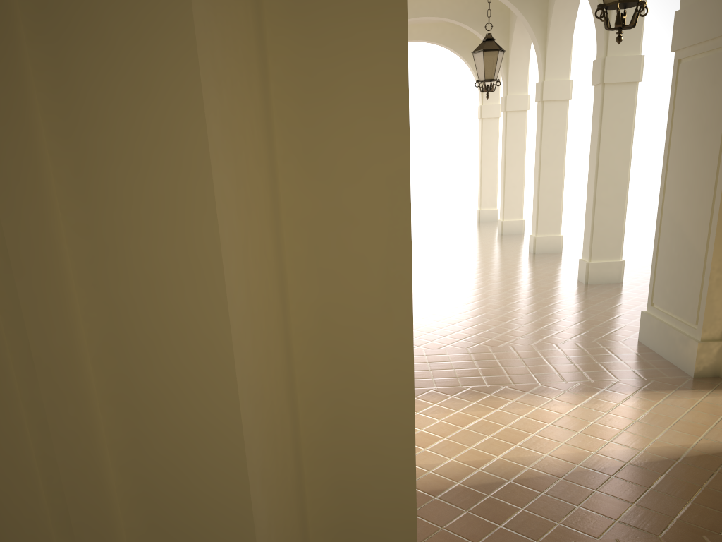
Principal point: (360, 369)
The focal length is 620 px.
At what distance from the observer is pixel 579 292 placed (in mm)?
11398

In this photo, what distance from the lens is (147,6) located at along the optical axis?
1.07 metres

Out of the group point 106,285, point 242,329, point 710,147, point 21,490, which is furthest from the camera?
point 710,147

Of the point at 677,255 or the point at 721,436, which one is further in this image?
the point at 677,255

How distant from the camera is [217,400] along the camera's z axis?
4.33 feet

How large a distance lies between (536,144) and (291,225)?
47.7 feet

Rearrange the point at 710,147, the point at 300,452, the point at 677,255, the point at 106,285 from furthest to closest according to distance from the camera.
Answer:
1. the point at 677,255
2. the point at 710,147
3. the point at 300,452
4. the point at 106,285

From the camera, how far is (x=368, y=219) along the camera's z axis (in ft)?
7.12

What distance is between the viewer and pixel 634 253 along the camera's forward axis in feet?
49.5

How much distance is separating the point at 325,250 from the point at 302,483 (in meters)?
0.90

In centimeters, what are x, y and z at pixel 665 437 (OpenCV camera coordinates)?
(282, 63, 573)

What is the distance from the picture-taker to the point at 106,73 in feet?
3.64

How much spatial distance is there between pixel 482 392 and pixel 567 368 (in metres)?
1.37

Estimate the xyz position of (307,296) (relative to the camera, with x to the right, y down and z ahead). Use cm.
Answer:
(-19, -27, 226)

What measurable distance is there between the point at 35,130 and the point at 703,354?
292 inches

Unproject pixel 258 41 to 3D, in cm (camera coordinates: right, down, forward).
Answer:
(-30, -95, 179)

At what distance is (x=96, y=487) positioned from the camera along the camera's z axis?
130cm

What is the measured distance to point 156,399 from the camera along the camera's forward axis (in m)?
1.32

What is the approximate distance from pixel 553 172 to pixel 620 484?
1183cm

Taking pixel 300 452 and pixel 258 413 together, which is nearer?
pixel 258 413

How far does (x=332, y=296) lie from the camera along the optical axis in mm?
2259

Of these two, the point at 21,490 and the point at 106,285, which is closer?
the point at 21,490

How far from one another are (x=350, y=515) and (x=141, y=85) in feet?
6.12
